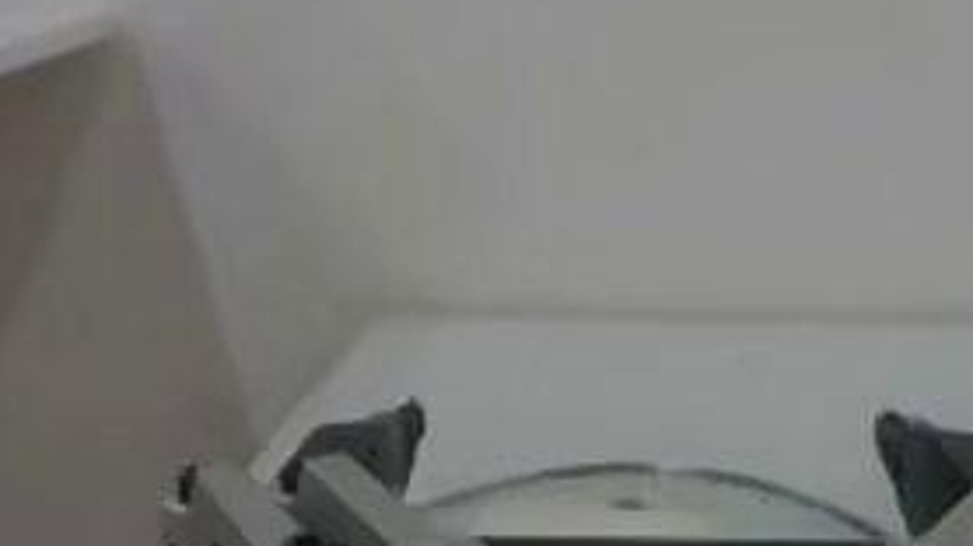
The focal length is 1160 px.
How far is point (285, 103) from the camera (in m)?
0.727
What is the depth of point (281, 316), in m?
0.765
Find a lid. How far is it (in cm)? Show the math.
Position in the image: (642, 502)
Edges: (439, 497), (831, 505)
Span in the image = sqrt((831 - 439)^2 + (505 - 497)^2) = 392 px
Actual span ≈ 17.7 cm
Depth = focal length * actual span / span in the image = 1160 * 17.7 / 392 = 52.4 cm
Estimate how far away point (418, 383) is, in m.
0.648
